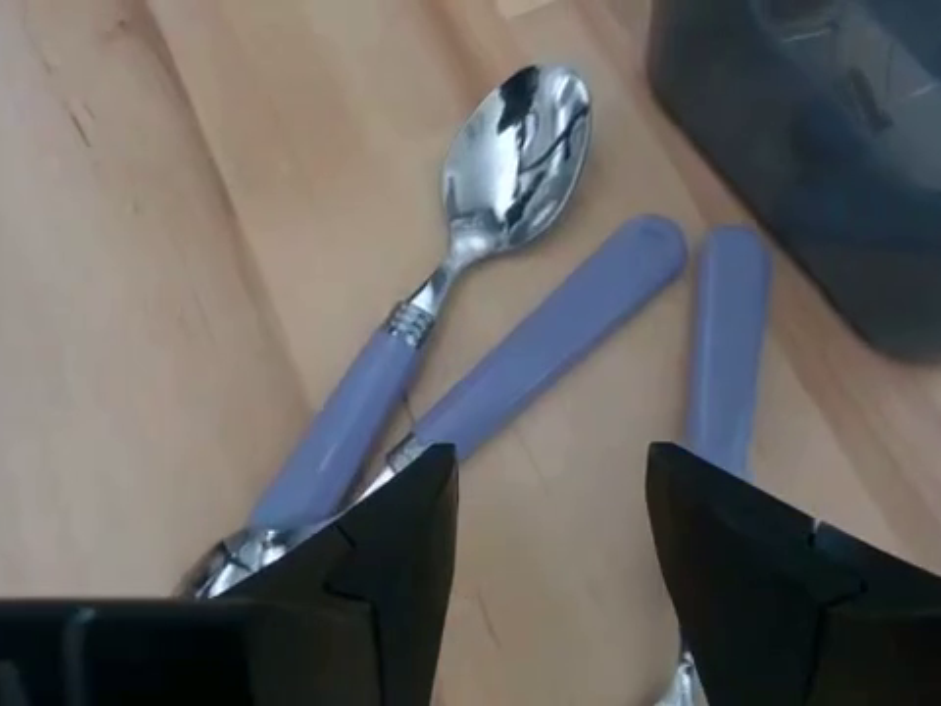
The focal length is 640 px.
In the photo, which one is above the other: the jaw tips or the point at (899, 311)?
In the photo, the point at (899, 311) is above the jaw tips.
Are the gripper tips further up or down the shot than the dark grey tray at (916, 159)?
The gripper tips are further down in the shot.
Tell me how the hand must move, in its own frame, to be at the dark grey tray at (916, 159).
The end effector reaches the dark grey tray at (916, 159) with its fingertips after moving 2.5 in to the right, 1.9 in up and 0.9 in forward.
